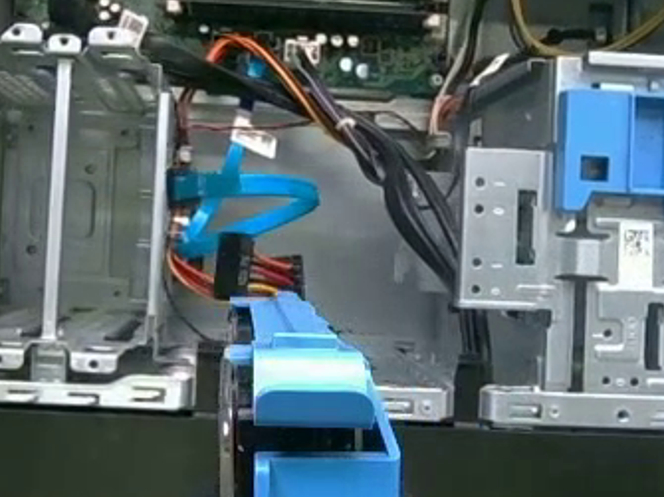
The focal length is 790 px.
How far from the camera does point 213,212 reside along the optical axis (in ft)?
1.26

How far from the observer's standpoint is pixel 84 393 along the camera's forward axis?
0.909ft

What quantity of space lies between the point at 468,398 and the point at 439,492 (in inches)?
1.38

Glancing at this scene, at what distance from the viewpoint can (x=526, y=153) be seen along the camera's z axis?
304 mm

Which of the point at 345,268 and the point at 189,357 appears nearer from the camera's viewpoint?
the point at 189,357

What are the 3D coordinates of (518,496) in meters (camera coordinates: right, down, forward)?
(0.066, 0.089, 0.296)

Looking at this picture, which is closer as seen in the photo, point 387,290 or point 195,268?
point 195,268

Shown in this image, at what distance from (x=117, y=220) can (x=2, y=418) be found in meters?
0.18

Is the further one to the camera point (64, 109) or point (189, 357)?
point (189, 357)

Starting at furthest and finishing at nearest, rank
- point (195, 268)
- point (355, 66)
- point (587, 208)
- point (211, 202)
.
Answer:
point (355, 66) → point (211, 202) → point (195, 268) → point (587, 208)

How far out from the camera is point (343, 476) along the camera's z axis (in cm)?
11.5

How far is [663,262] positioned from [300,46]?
0.21 m

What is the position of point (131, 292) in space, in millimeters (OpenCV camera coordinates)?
(-113, 25, 436)

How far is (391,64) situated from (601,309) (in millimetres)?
197

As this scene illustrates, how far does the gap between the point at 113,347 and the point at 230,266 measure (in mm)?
64

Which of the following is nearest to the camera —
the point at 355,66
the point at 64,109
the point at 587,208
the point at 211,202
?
the point at 64,109

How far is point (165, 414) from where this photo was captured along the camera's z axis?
0.28 meters

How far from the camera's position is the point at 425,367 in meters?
0.41

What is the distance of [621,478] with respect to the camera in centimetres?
30.2

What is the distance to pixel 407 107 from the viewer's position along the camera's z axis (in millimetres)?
456

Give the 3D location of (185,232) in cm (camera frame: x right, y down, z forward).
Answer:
(-6.9, -0.8, 36.6)

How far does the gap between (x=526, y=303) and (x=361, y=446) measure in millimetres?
198

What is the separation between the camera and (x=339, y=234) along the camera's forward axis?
461 mm
